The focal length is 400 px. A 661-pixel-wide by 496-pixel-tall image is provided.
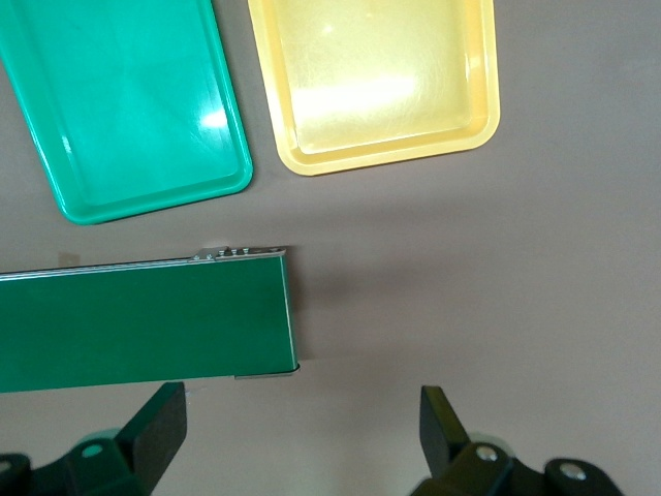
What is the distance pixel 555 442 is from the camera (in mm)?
605

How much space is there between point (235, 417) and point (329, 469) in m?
0.17

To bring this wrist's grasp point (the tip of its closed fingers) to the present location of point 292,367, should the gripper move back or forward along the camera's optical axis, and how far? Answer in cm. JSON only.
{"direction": "forward", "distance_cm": 34.1}

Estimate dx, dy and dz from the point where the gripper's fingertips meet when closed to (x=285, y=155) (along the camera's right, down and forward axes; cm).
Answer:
(-4.7, -17.4, 32.1)

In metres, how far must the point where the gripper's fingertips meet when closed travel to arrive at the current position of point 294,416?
0.48

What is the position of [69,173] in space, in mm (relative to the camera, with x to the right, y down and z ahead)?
(-338, -98, 508)

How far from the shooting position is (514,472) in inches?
3.96

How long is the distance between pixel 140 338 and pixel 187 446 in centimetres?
23.1

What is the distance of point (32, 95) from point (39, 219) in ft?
0.52

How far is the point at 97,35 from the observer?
473 mm

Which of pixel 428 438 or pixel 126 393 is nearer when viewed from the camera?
pixel 428 438

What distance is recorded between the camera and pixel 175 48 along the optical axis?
47.5cm

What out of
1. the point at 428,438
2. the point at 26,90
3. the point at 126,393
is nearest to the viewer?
the point at 428,438

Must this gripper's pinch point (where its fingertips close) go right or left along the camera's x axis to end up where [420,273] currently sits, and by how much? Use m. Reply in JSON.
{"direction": "right", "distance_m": 0.129}

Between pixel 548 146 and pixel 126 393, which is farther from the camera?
pixel 126 393

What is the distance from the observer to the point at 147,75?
0.48 m

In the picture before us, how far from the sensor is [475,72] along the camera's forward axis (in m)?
0.47

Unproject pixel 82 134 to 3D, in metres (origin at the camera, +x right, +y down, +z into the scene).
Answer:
(-0.318, -0.146, 0.502)

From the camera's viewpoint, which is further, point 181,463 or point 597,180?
point 181,463

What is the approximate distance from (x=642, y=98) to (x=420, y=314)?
0.38 meters

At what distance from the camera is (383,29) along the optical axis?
1.530 ft

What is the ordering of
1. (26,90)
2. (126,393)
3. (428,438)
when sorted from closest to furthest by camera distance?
(428,438), (26,90), (126,393)

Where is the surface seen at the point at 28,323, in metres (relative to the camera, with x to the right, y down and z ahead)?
(-0.377, 0.092, 0.489)

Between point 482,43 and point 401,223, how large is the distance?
228 mm

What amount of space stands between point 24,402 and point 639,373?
2.996ft

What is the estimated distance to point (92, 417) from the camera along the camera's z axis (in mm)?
603

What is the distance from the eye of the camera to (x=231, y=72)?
48.2 cm
